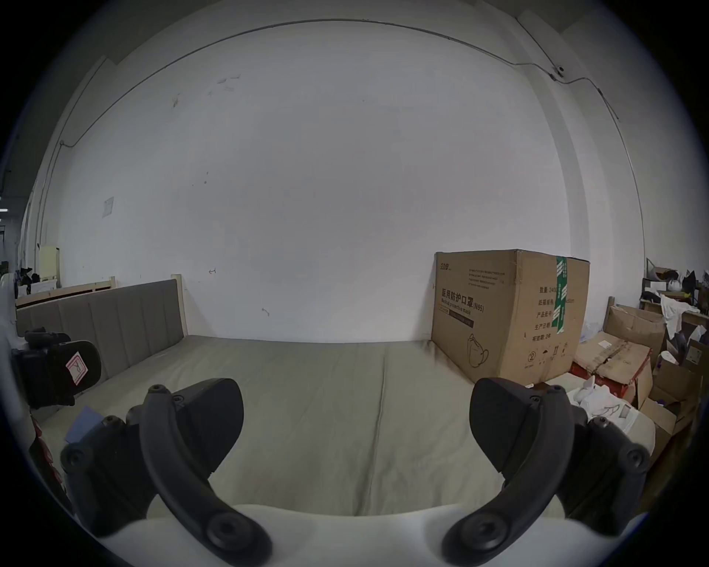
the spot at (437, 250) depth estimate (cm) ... 108.5
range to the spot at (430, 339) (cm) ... 114.0
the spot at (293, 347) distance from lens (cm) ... 100.0
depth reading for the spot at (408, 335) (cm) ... 113.4
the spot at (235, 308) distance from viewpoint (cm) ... 105.8
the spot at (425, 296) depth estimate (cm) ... 111.5
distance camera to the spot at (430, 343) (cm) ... 106.1
